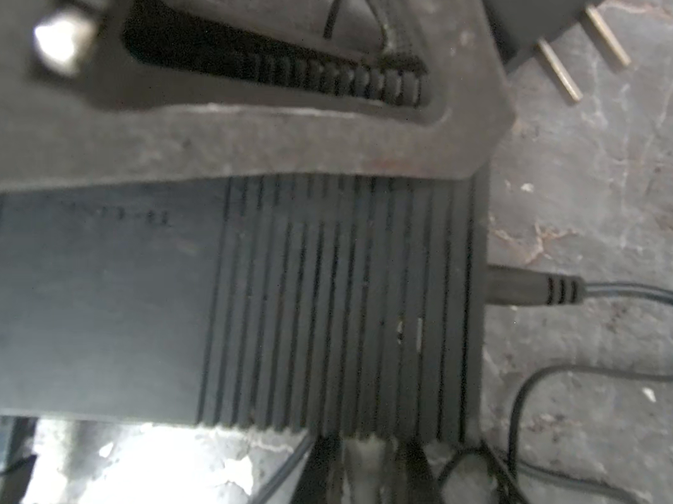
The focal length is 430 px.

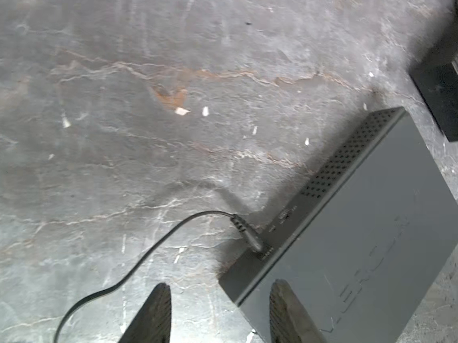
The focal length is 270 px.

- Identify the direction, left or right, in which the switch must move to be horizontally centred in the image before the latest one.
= right
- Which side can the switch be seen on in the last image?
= right
